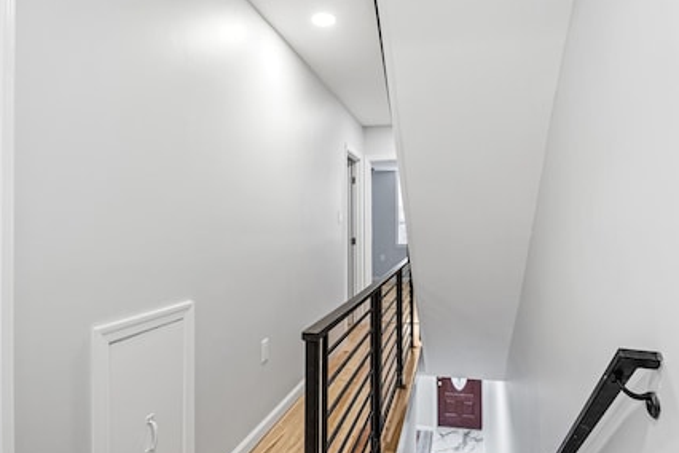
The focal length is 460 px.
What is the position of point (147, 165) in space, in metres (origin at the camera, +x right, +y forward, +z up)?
(-0.73, 1.79, 0.23)

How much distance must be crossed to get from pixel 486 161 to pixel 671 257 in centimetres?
136

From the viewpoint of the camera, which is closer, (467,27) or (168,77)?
(467,27)

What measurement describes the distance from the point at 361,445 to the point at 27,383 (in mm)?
1767

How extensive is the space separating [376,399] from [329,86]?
283 centimetres

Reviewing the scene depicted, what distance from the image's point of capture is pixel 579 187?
4.41ft

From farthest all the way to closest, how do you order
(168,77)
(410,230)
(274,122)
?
1. (274,122)
2. (410,230)
3. (168,77)

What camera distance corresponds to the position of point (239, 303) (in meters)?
2.55

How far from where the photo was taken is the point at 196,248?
2.13 metres

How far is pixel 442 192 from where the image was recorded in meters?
2.26

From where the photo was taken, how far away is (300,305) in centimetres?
353

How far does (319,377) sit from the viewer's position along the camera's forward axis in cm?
143

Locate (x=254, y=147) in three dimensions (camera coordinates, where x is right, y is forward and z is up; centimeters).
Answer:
(-49, 270, 46)

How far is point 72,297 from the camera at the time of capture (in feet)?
4.81

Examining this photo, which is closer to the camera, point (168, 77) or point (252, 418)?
point (168, 77)

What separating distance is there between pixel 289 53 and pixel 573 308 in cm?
259

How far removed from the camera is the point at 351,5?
2.70 metres

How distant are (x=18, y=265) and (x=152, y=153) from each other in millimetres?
673

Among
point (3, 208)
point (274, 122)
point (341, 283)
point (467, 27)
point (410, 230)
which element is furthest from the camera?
point (341, 283)

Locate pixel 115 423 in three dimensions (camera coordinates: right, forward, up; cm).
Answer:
(-78, 162, -68)

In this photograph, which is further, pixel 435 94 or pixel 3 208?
pixel 435 94

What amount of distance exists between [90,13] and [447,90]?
4.19 ft

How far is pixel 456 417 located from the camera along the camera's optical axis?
6803 millimetres
